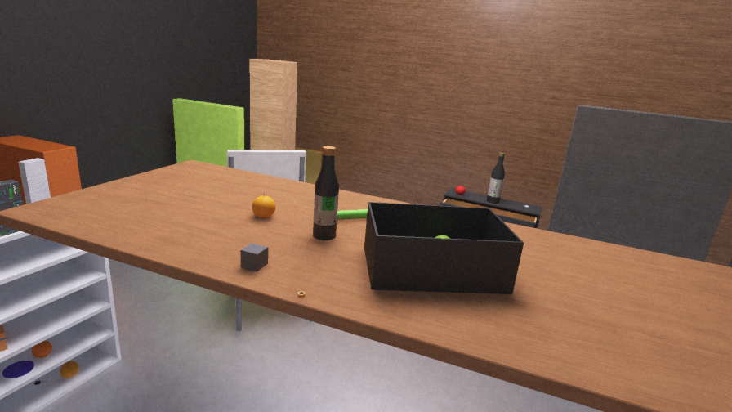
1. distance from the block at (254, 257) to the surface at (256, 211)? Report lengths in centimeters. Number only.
28.8
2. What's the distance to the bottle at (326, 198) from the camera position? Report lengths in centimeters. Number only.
105.7
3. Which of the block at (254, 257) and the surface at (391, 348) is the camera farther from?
surface at (391, 348)
